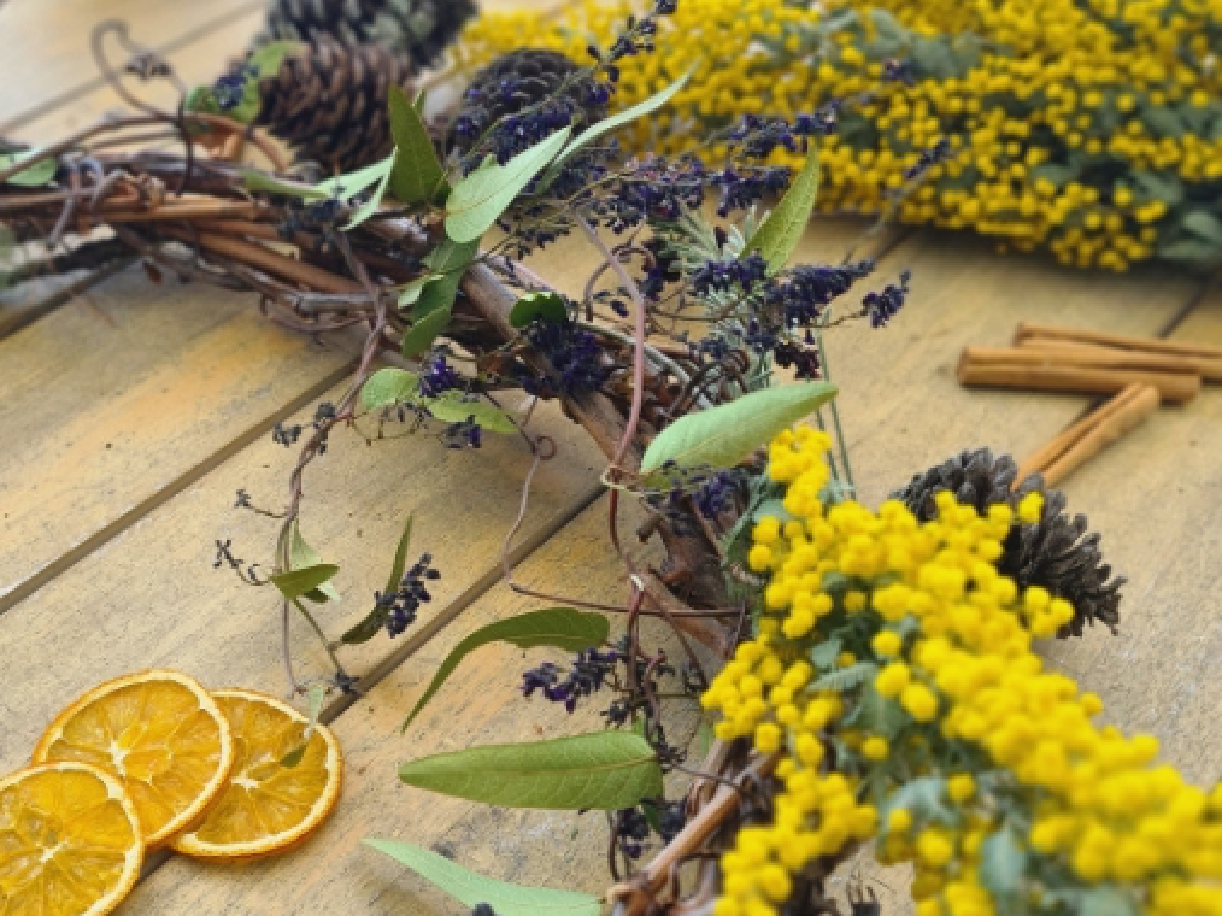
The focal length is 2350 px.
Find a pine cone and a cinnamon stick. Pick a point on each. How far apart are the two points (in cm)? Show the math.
Pine cone: pixel (1030, 543), depth ≈ 62.3 cm
Cinnamon stick: pixel (1071, 372), depth ≈ 74.4 cm
Gap in the image plane ≈ 6.4 cm
Depth gap = 74.4 - 62.3 = 12.1 cm
Straight-line distance = √(gap in the image plane² + depth gap²) = √(6.4² + 12.1²) = 13.7 cm
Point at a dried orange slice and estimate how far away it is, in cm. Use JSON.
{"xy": [150, 746], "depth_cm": 62.1}
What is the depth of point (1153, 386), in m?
0.739
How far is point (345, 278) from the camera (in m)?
0.730
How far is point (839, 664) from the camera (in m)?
0.546
